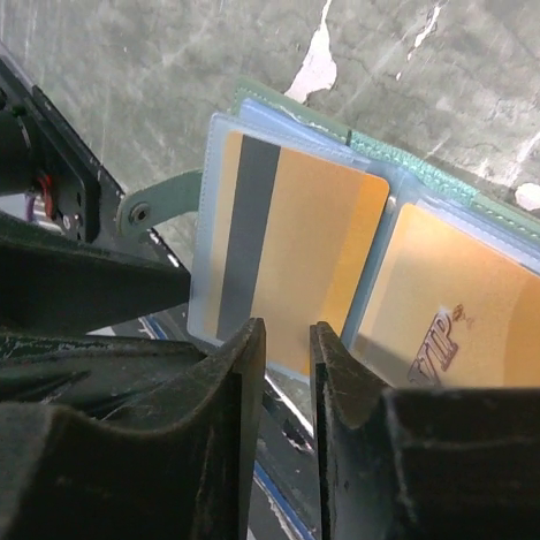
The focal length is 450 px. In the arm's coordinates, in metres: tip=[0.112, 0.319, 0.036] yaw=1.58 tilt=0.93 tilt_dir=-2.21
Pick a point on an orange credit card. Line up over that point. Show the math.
Orange credit card: at (458, 316)
Where the gripper would land: (325, 310)
Gap right in the image ~ 0.048 m
Gap up in the image ~ 0.015 m
Image right, in the arm's axes = (cos(yaw), sin(yaw)) = (cos(1.58), sin(1.58)) = (-0.009, 1.000)
Image up, in the arm's axes = (-sin(yaw), cos(yaw)) = (-1.000, -0.009)
Move = gap right * image right + gap up * image up = 0.048 * (-0.009, 1.000) + 0.015 * (-1.000, -0.009) = (-0.015, 0.048) m
New position = tip + move = (0.112, 0.319) + (-0.015, 0.048) = (0.097, 0.367) m
Length of the move = sqrt((-0.015)**2 + 0.048**2) = 0.050 m
Lined up already (within 0.02 m)? 0.050 >= 0.02, so no
